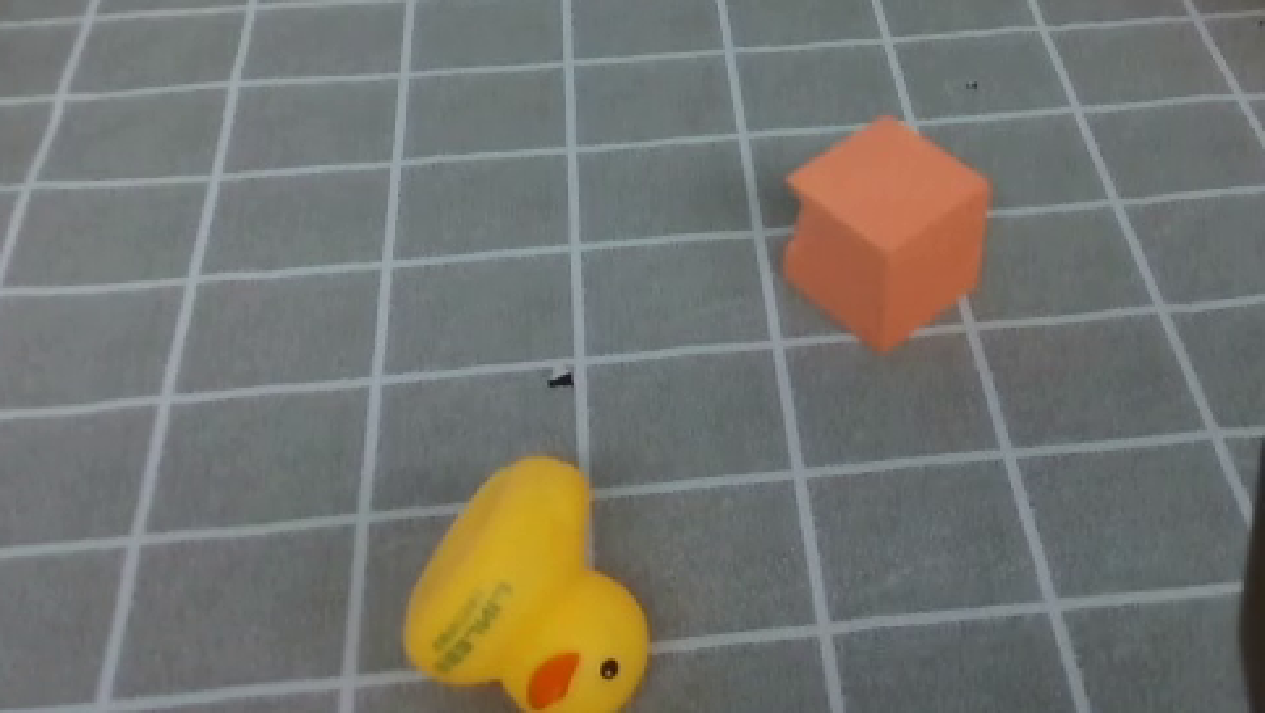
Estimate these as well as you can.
Input: would the small orange cube @ (886, 229) be more than 1 inch across
A. No
B. Yes
Output: B
Input: What's the camera depth reading for the small orange cube @ (886, 229)?
A. 24.8 inches
B. 15.0 inches
Output: B
